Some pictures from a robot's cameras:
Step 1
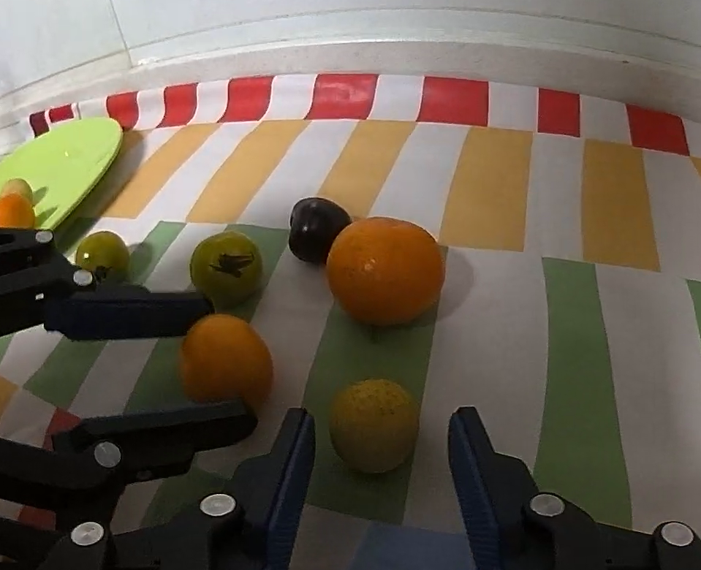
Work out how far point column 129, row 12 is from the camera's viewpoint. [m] 0.290
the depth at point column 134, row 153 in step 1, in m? 0.296
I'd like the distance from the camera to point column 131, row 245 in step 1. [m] 0.218
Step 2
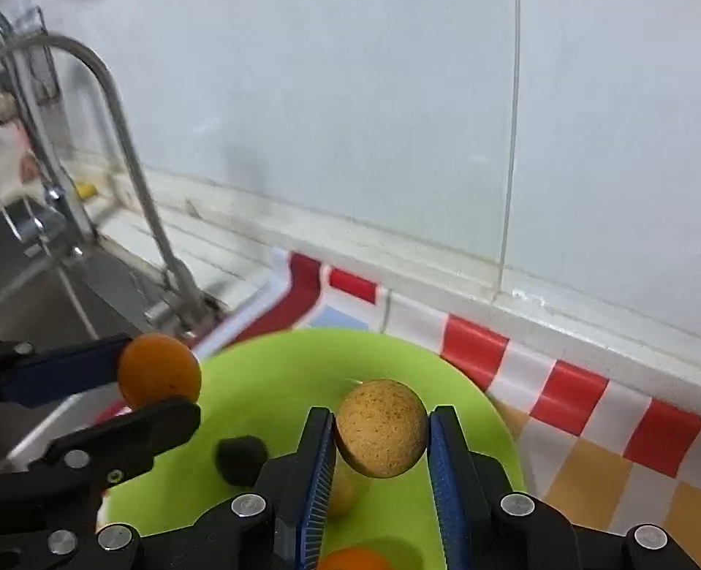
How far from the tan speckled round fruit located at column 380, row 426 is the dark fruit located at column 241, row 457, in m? 0.130
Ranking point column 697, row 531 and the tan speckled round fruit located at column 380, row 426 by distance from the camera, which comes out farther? point column 697, row 531
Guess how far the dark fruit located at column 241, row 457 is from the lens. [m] 0.210
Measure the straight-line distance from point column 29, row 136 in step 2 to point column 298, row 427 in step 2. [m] 0.443
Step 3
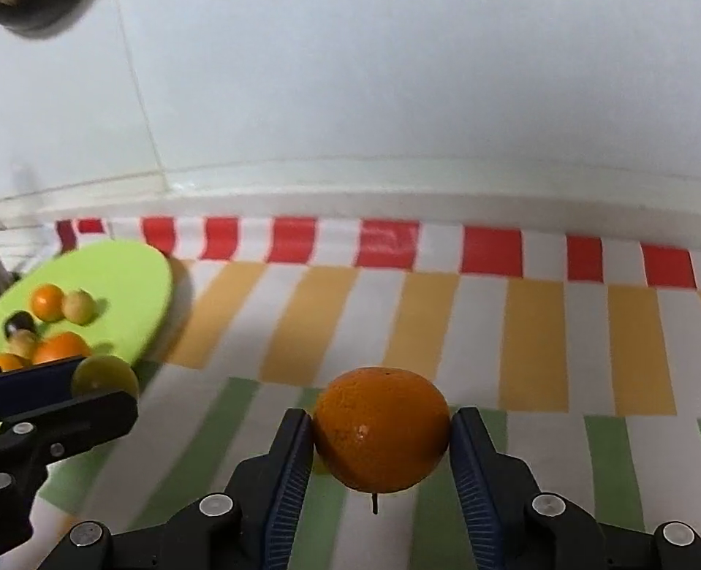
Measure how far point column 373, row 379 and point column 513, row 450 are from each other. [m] 0.109
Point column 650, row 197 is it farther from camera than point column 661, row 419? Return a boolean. True
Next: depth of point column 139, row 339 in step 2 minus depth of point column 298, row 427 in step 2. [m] -0.094
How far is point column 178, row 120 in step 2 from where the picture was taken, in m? 0.377
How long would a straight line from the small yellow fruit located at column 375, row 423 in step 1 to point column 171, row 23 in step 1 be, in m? 0.339
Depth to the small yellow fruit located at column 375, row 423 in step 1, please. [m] 0.114
